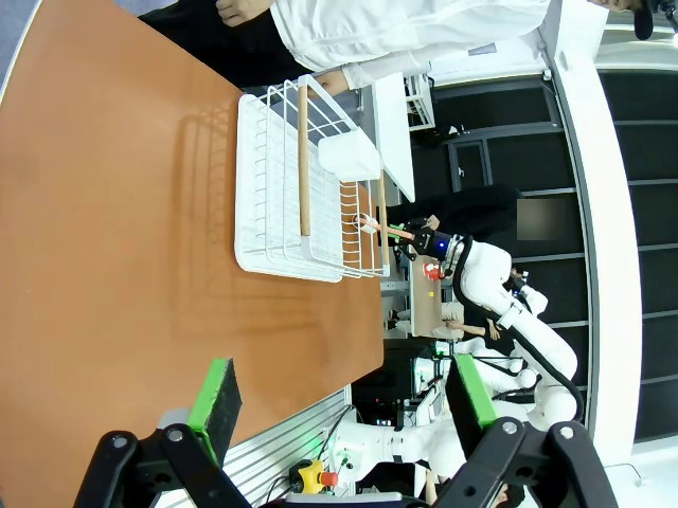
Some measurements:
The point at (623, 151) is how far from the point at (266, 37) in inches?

Roughly 139.0 inches.

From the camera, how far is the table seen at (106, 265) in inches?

Roughly 14.4 inches.

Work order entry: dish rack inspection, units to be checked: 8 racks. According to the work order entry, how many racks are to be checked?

The work order entry specifies 8 racks.

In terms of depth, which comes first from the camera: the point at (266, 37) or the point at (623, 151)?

The point at (266, 37).

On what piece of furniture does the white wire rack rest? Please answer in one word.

Table

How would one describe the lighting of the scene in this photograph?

The scene is brightly and fairly evenly lit.

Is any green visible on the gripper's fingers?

Yes, green is visible on the gripper's fingers.

